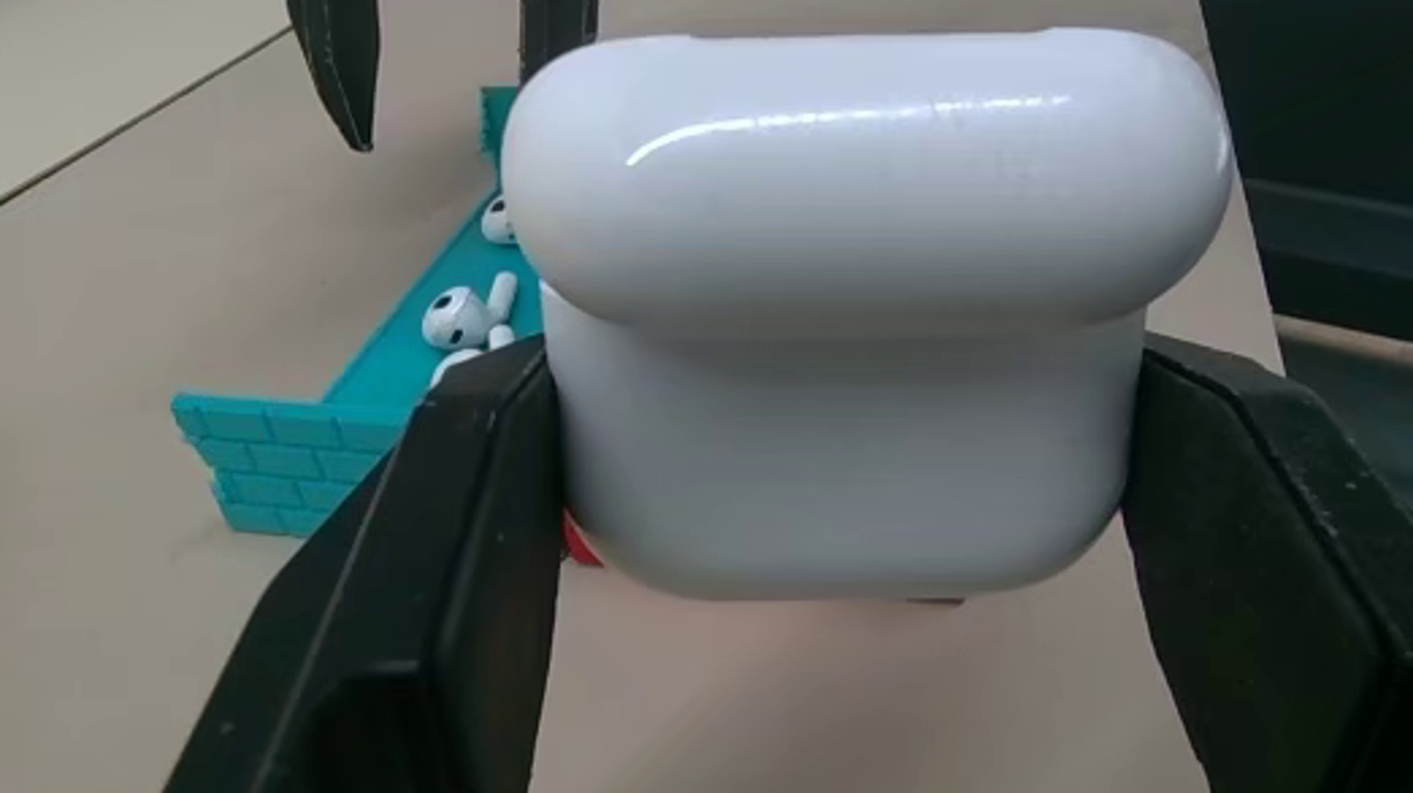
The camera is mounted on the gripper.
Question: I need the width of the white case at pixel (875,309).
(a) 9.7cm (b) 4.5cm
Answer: b

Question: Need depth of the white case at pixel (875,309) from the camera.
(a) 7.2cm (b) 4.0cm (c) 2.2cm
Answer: a

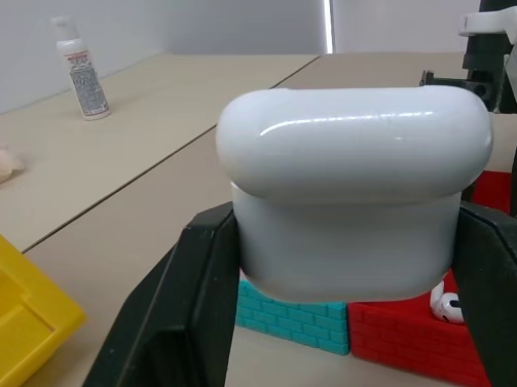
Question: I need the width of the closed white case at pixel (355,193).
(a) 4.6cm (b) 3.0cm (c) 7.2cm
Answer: a

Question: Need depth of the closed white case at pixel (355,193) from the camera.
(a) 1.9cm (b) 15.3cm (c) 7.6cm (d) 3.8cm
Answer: c

